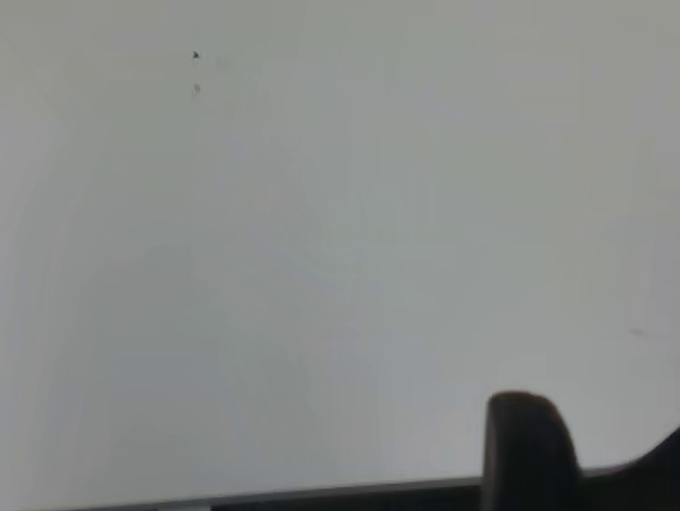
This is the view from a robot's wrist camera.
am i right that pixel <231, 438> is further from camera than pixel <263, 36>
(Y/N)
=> N.
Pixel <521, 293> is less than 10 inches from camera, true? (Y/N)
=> N.
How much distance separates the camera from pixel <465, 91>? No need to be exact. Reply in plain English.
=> 22 inches from the camera.
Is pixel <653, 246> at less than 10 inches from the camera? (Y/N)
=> N.
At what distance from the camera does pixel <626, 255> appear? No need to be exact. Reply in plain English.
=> That's 20 inches.
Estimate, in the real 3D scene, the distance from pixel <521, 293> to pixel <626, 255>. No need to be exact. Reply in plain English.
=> Looks like 2 inches.
